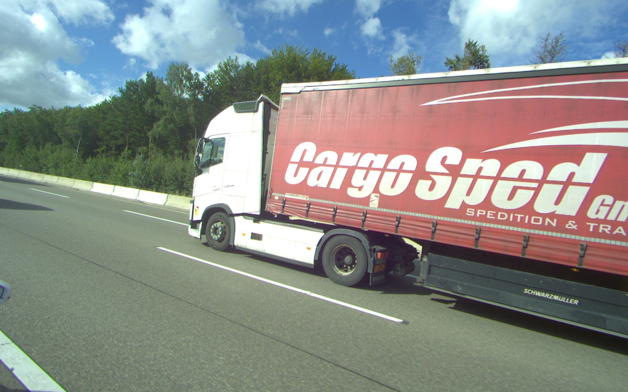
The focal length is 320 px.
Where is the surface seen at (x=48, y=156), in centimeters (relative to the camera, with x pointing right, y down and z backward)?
(-6280, -1095, -7599)

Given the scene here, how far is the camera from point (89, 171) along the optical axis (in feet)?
196

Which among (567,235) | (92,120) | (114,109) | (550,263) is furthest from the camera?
(92,120)

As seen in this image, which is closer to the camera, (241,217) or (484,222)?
(484,222)

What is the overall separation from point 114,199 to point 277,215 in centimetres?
2005

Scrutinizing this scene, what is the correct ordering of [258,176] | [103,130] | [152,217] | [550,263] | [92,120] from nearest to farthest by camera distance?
1. [550,263]
2. [258,176]
3. [152,217]
4. [103,130]
5. [92,120]

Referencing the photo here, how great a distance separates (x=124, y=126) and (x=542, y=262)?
76040 mm

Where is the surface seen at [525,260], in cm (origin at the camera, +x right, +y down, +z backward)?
(335, 86, -515)

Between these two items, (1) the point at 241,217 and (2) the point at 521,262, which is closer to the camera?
(2) the point at 521,262

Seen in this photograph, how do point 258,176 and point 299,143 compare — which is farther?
point 299,143

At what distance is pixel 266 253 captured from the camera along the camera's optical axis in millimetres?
7421

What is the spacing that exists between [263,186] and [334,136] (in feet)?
6.94

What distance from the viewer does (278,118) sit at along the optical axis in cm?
764

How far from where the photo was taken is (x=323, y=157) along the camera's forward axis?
22.3 feet

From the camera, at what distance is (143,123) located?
59.5m

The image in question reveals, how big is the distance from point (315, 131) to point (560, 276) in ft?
16.3

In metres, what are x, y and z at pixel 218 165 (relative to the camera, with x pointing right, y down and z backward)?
(-2.46, -0.96, -8.17)

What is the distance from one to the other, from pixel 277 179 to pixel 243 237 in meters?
1.61

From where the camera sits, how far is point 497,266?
212 inches

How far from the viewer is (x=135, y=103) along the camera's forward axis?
62.6 meters

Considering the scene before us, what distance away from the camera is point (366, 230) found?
694 centimetres

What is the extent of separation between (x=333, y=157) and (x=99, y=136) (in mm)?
87692

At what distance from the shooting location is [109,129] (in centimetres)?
6882
